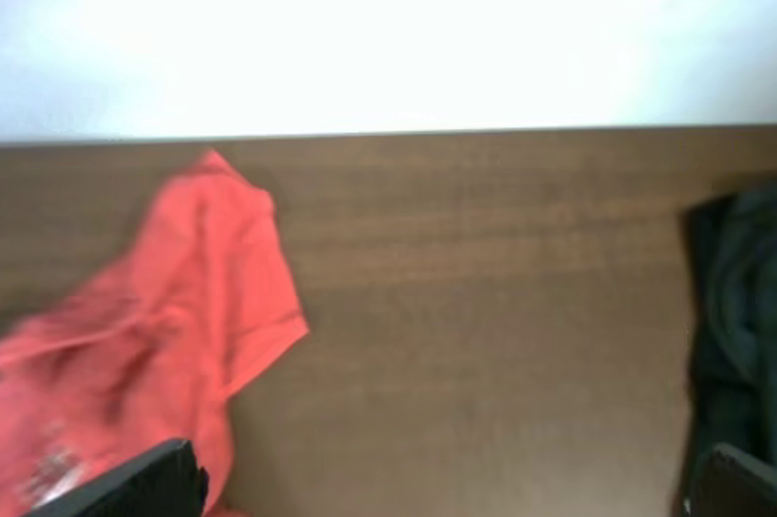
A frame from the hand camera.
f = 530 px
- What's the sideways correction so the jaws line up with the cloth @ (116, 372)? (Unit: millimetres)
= 241 to the left
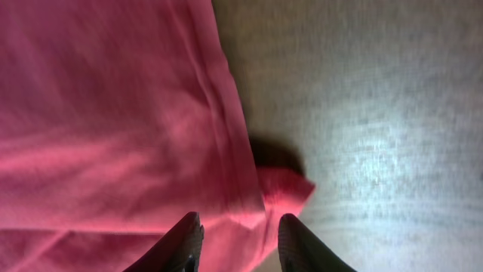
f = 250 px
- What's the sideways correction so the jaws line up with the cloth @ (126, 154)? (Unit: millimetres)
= 52 to the left
